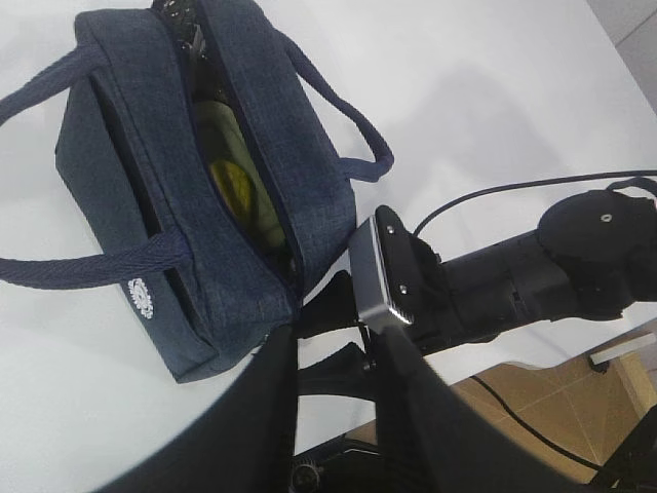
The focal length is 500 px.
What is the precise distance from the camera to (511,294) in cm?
29.7

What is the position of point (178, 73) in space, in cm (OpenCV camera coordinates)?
(-8.5, -8.8, 28.6)

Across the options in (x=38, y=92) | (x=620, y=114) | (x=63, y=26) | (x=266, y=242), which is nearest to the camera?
(x=38, y=92)

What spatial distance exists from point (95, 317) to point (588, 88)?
69.3cm

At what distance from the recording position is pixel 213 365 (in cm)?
32.5

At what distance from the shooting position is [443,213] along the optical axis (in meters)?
0.55

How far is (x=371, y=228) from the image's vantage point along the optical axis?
11.76 inches

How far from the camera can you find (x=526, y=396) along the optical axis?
149.2cm

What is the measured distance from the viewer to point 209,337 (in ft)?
0.94

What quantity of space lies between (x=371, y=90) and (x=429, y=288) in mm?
344

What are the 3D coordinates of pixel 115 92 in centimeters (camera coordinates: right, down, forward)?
(-11.0, -7.1, 26.3)

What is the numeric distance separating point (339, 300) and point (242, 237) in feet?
0.23

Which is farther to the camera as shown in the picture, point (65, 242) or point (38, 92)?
point (65, 242)

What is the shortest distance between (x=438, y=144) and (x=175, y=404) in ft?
1.28

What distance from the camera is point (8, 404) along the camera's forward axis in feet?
1.17

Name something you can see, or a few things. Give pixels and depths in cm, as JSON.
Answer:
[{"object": "lunch box", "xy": [221, 129], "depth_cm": 38.9}, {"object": "lemon", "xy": [235, 187], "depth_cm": 36.1}, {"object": "lunch bag", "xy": [195, 195], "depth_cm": 26.7}]

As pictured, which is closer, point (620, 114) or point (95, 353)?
point (95, 353)

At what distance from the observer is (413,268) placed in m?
0.30
